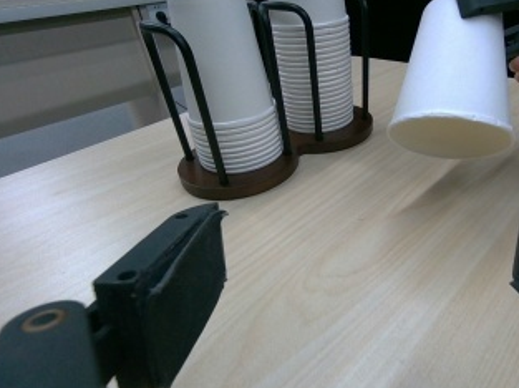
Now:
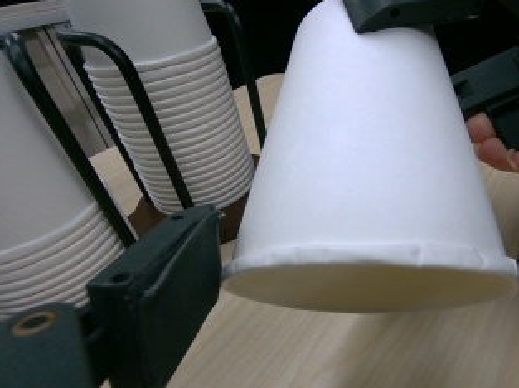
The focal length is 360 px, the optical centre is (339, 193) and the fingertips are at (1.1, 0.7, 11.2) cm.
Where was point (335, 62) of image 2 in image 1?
[449, 33]
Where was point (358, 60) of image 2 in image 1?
[461, 34]
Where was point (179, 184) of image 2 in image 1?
[317, 108]
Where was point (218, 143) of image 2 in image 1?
[341, 84]
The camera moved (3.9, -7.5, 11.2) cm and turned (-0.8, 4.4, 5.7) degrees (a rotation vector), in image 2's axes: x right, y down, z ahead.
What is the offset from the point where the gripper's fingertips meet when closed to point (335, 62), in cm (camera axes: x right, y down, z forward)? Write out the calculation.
Match in image 1: (449, 33)
Lens distortion: small
Without the rotation = (449, 33) rotated by (0.8, -4.4, -5.7) degrees = (404, 21)
Shift in x = 404 - 335 = 69 px
Pixels from centre = 404 - 339 = 65 px
Depth = (focal length * move right - pixels from centre * move ahead) / shift = (360 * 3.9 - 65 * 11.2) / 69 = (1404 - 728) / 69 = 676 / 69 = 9.8 cm
Right of the camera = (x - centre x) * depth / focal length = (335 - 339) * 9.8 / 360 = -0.1 cm
Down from the camera = (y - centre y) * depth / focal length = (62 - 193) * 9.8 / 360 = -3.6 cm
From the fingertips = (right, down, depth) - fingertips = (-0.1, -3.6, 9.8) - (1.1, 0.7, 11.2) = (-1.2, -4.3, -1.4) cm
Between the fingers? no
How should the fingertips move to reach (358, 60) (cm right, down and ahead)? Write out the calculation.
Match in image 1: (461, 34)
Lens distortion: small
Without the rotation = (461, 34) rotated by (0.8, -4.4, -5.7) degrees = (415, 22)
Shift in x = 415 - 358 = 57 px
Pixels from centre = 415 - 339 = 76 px
Depth = (focal length * move right - pixels from centre * move ahead) / shift = (360 * 3.9 - 76 * 11.2) / 57 = (1404 - 851.2) / 57 = 552.8 / 57 = 9.7 cm
Right of the camera = (x - centre x) * depth / focal length = (358 - 339) * 9.7 / 360 = 0.5 cm
Down from the camera = (y - centre y) * depth / focal length = (60 - 193) * 9.7 / 360 = -3.6 cm
From the fingertips = (right, down, depth) - fingertips = (0.5, -3.6, 9.7) - (1.1, 0.7, 11.2) = (-0.6, -4.3, -1.5) cm
Between the fingers? no
